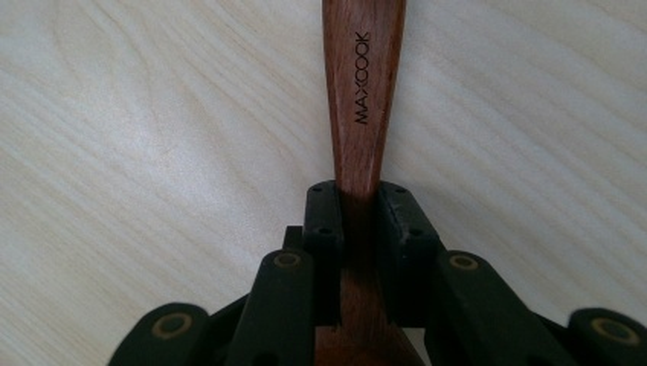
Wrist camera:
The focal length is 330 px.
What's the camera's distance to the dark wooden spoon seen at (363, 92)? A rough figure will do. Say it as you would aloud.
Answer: eight centimetres
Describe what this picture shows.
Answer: A black robotic gripper holds a reddish-brown wooden utensil by its handle above a pale wood-grain surface.
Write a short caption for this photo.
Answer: Gripper holding a wooden utensil
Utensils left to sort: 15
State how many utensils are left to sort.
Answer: 15 utensils
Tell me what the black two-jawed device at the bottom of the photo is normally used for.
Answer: It is used to grasp and hold objects.
